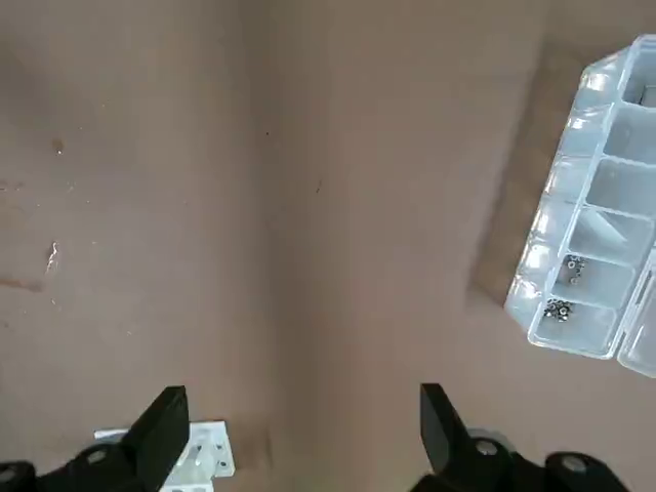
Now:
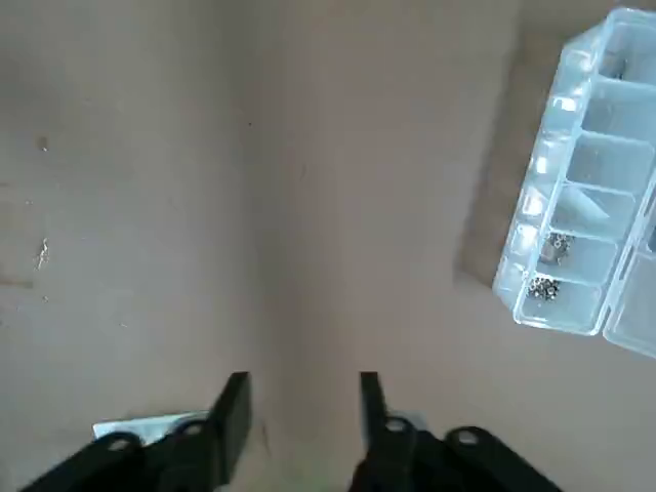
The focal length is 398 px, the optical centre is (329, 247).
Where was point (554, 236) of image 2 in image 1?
[568, 257]
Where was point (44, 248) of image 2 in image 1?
[53, 252]
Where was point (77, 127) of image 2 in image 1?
[92, 130]
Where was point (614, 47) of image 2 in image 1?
[637, 73]
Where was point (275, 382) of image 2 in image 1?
[280, 395]
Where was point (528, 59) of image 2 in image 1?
[548, 80]
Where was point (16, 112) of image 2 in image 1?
[32, 113]
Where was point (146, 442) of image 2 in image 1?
hidden
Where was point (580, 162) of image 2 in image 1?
[600, 185]
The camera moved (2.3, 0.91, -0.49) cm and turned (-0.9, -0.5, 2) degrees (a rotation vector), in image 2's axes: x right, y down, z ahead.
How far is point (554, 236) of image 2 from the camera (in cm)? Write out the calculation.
In image 1: (568, 257)
Lens distortion: small
With the camera's turn undone = (568, 257) rotated by (0.9, 0.5, -2) degrees = (573, 242)
Disparity in x = 573 - 554 = 19 px
Pixels from centre = 573 - 329 = 244 px
Depth = (focal length * move right - pixels from centre * move ahead) / disparity = (398 * 2.3 - 244 * (-0.49)) / 19 = (915.4 - (-119.56)) / 19 = 1034.96 / 19 = 54.5 cm
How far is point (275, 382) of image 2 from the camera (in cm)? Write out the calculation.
In image 1: (280, 395)
Lens distortion: small
With the camera's turn undone = (280, 395) rotated by (0.9, 0.5, -2) degrees = (289, 389)
Disparity in x = 289 - 275 = 14 px
Pixels from centre = 289 - 329 = -40 px
Depth = (focal length * move right - pixels from centre * move ahead) / disparity = (398 * 2.3 - (-40) * (-0.49)) / 14 = (915.4 - 19.6) / 14 = 895.8 / 14 = 64.0 cm
